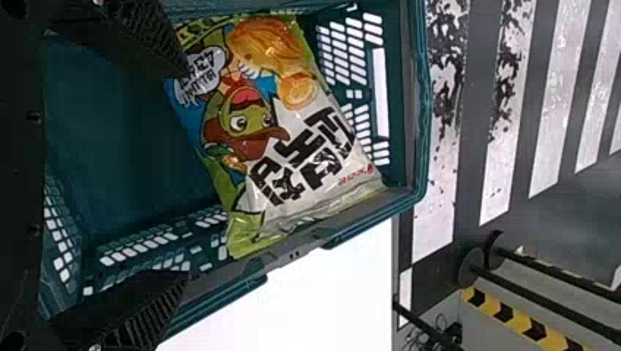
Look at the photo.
Tell me whether the spot at pixel (299, 328) is closer to the camera than the spot at pixel (607, 231).
Answer:
yes
From where this photo was taken, how far away is the spot at pixel (516, 280), in feet? Leave out the unit.
Answer:
8.4
Tell me how far into the scene the bag at (293, 125) sits, measured from the camera. Use feet. Leave out the unit.
Answer:
0.9
